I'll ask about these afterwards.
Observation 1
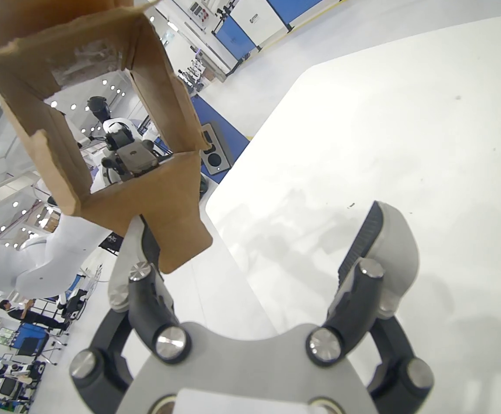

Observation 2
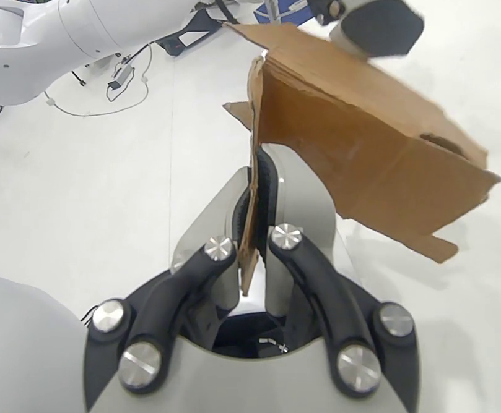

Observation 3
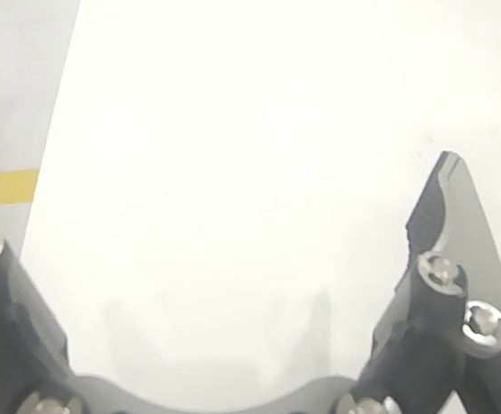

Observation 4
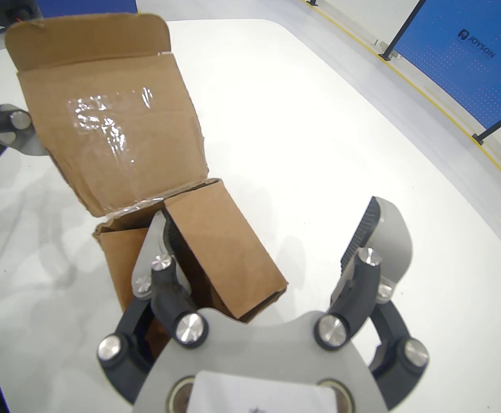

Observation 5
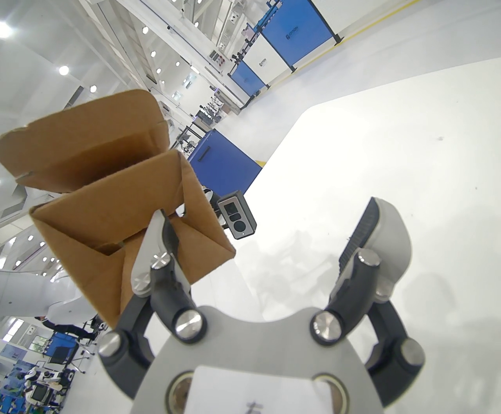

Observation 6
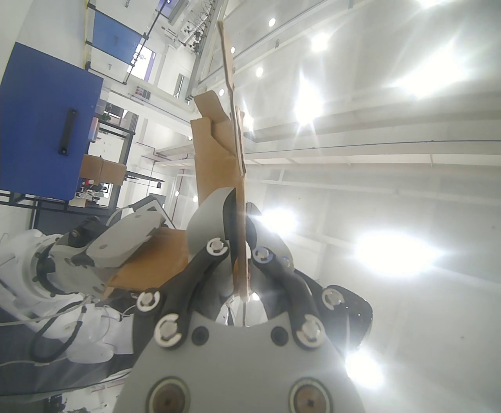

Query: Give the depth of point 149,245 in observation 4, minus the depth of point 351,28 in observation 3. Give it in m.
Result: -0.278
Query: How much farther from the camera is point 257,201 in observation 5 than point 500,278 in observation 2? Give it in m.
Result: 0.354
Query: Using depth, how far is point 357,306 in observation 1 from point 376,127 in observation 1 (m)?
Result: 0.381
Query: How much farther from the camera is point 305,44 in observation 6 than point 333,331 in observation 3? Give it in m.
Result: 4.393
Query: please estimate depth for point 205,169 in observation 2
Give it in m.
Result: 1.425
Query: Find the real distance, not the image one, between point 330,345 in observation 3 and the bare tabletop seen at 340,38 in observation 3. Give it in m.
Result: 0.249
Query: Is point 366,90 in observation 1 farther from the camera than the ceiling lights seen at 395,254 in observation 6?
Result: No.
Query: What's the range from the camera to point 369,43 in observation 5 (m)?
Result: 2.244
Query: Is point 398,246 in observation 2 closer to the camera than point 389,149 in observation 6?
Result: Yes.
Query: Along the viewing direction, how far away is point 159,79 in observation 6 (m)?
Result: 6.507
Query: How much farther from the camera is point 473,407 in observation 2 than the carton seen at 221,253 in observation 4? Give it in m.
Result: 0.127
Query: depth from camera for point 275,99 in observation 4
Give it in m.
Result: 0.312
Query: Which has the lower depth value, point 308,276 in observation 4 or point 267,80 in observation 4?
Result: point 308,276 in observation 4
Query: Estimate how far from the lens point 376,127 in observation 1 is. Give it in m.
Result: 0.353
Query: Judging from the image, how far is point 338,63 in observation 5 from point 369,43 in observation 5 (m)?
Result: 0.443
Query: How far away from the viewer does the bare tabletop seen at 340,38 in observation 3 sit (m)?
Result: 0.367
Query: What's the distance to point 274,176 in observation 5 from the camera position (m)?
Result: 0.611
